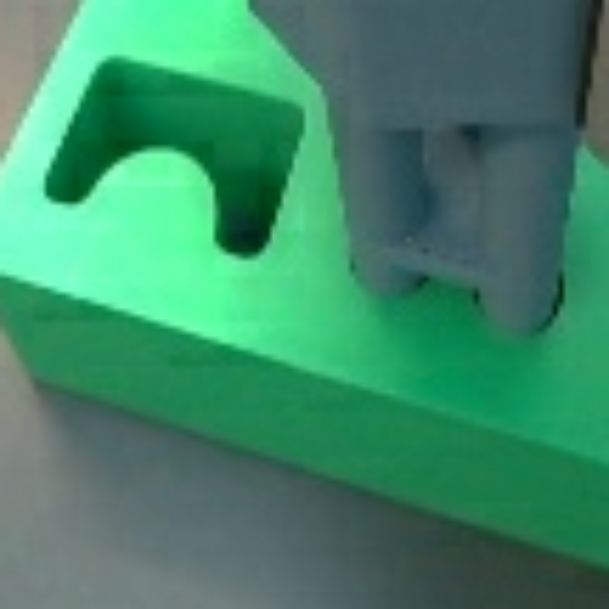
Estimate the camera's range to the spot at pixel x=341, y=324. 0.205 meters
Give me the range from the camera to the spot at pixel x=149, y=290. 0.213 meters
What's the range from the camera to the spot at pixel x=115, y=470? 0.251 meters
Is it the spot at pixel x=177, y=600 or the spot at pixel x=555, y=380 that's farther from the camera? the spot at pixel x=177, y=600
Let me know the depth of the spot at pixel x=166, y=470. 0.250 meters
